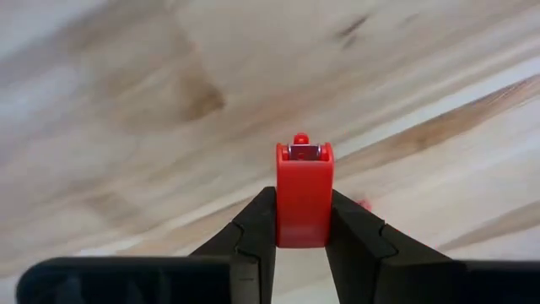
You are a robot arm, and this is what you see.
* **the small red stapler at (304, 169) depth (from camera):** 8.1 centimetres
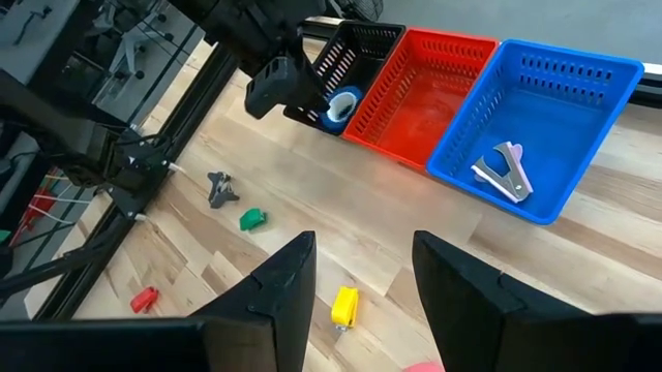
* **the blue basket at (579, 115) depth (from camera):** 31.7 centimetres
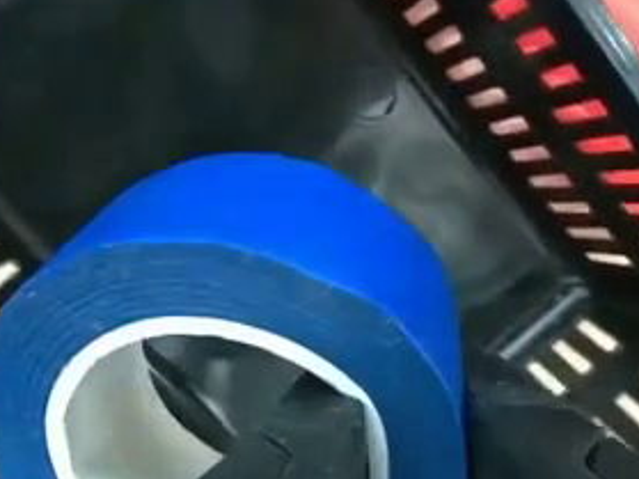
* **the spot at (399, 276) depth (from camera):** 8.6 centimetres
